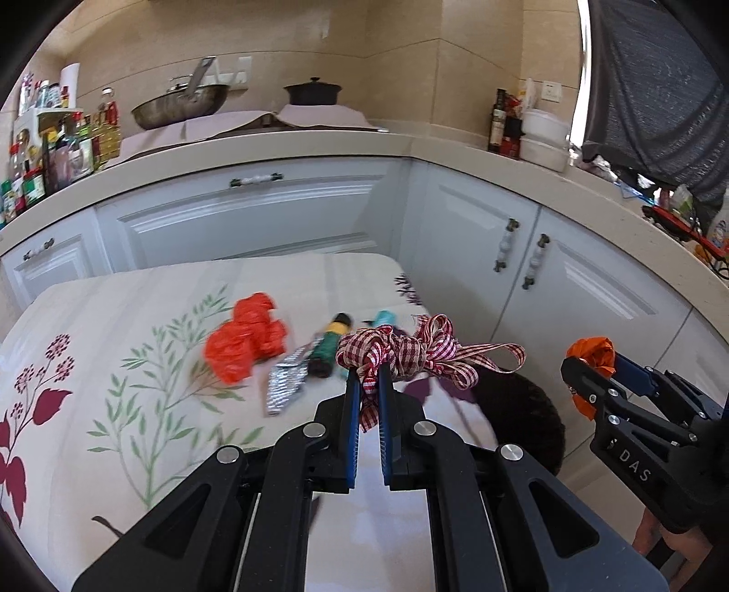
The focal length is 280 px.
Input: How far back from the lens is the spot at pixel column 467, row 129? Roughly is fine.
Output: Somewhere near 78 centimetres.
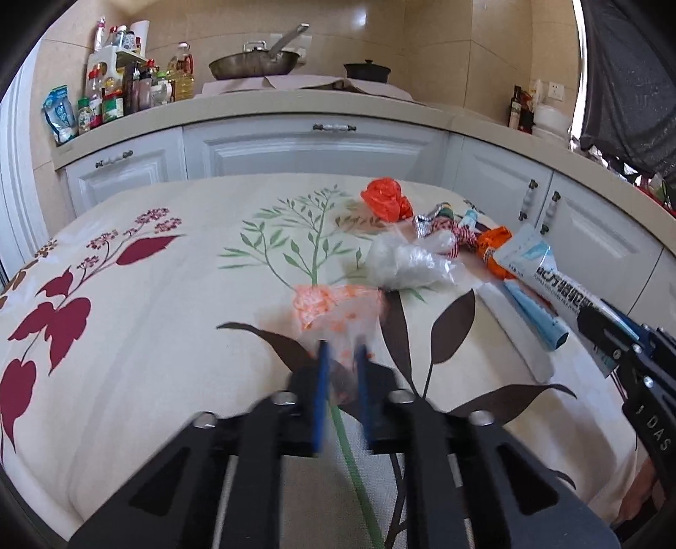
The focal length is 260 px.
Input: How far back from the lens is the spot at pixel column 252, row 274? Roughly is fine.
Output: Somewhere near 19 centimetres.
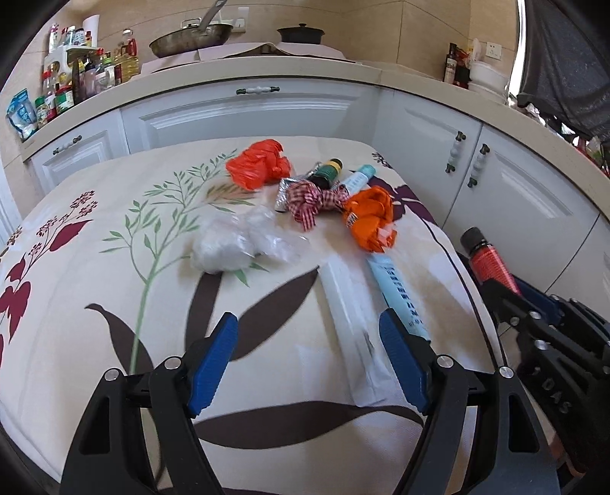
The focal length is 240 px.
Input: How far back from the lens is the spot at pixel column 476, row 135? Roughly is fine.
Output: Somewhere near 39 centimetres.
